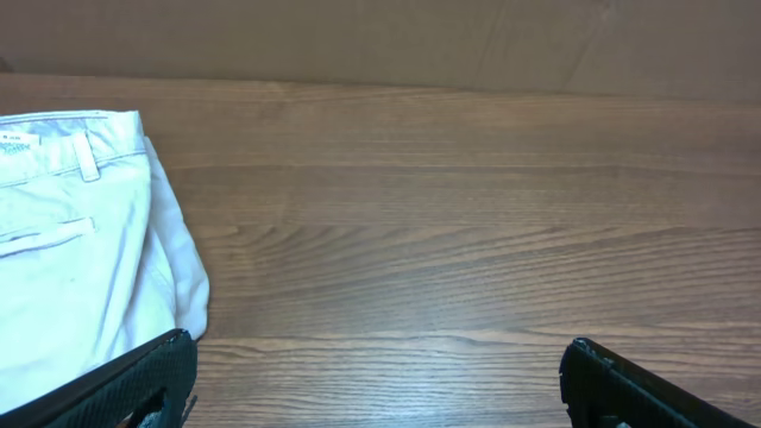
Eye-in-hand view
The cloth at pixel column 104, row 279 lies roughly 29cm from the fingertips.
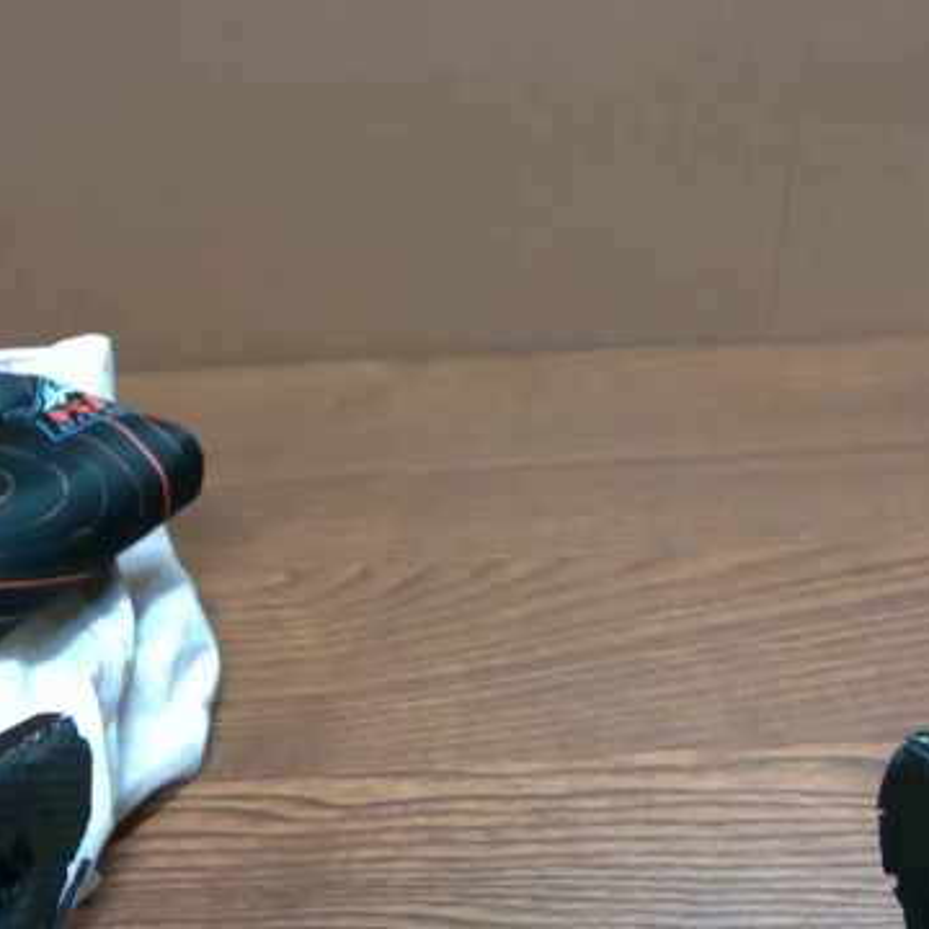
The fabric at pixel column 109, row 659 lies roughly 24cm from the fingertips.
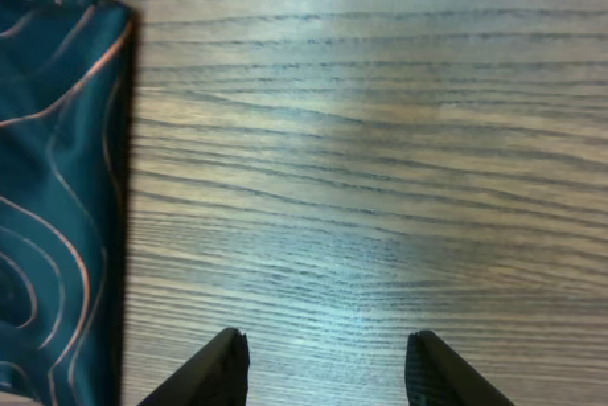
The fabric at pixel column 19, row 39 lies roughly 16cm from the fingertips.
